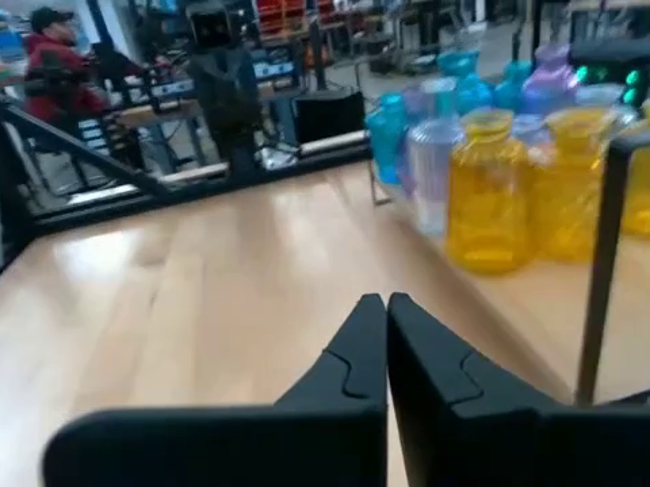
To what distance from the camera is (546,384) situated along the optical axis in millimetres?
281

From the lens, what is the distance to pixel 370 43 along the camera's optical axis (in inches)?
167.95

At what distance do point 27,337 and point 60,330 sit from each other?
35mm

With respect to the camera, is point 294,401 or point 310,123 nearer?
point 294,401

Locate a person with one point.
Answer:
(45, 61)

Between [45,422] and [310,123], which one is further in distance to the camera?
[310,123]

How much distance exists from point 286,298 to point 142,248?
272 millimetres

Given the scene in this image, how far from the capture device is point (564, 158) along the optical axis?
0.964 feet

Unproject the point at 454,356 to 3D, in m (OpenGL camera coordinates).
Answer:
(0.021, -0.018, -0.071)

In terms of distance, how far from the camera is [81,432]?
35 mm

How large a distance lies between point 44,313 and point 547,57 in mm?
578

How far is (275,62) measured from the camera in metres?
0.56

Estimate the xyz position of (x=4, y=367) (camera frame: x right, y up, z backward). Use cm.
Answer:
(-29.7, -11.5, -41.2)

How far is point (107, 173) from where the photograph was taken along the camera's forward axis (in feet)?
2.35

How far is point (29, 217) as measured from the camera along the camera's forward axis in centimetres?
69.8

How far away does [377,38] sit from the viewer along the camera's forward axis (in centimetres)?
425.7

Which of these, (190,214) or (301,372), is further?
(190,214)

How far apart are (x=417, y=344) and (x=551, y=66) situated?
413 millimetres
